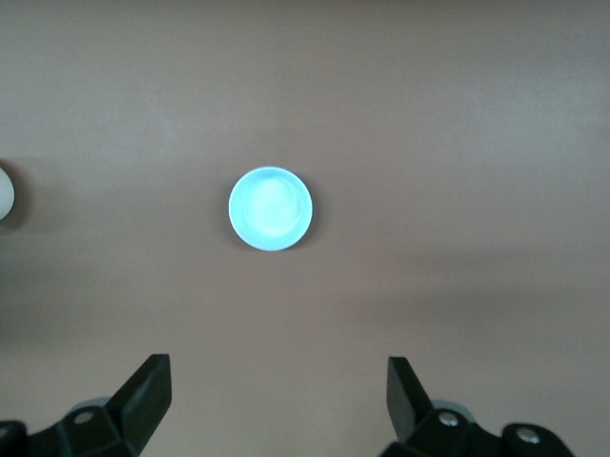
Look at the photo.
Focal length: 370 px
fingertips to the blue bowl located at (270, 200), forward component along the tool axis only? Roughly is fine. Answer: 41cm
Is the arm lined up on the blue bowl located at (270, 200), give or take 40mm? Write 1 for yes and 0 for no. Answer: 0
